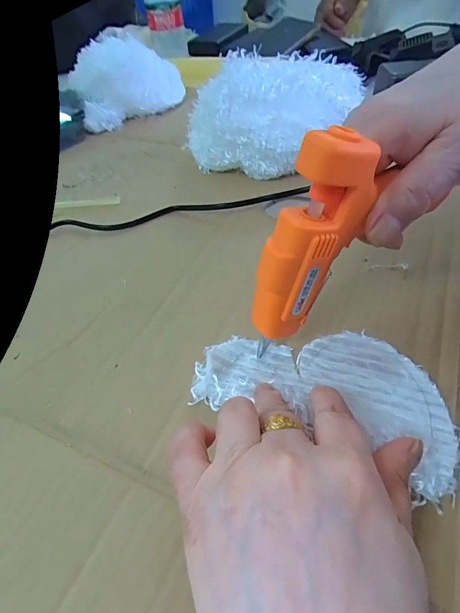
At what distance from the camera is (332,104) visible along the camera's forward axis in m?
0.351

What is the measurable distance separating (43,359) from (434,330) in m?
0.264

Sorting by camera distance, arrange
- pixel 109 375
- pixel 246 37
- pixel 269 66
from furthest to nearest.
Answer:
pixel 246 37, pixel 269 66, pixel 109 375

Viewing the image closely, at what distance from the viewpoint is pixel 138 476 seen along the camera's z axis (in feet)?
0.648

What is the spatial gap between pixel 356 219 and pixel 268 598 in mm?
153

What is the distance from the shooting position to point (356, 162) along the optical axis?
0.152 metres

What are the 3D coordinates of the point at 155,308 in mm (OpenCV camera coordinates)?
(-56, 2, 277)

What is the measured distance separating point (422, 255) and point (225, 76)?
9.35 inches

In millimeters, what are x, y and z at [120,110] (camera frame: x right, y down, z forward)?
(-160, -286, 532)

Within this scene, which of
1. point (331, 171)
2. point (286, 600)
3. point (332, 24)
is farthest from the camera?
point (332, 24)

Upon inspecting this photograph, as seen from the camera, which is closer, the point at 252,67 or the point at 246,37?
the point at 252,67

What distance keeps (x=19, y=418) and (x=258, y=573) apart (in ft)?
0.591

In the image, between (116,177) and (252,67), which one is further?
(116,177)

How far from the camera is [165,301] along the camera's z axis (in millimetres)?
281

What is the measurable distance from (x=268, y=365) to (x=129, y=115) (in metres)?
0.472

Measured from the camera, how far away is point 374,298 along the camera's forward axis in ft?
0.849

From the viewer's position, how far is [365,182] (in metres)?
0.162

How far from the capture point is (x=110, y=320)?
271 millimetres

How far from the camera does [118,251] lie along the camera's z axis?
321 millimetres

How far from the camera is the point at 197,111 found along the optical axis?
0.385 m

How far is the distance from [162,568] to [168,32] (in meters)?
0.840

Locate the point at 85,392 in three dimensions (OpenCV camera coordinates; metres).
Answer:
(-0.091, 0.054, 0.233)
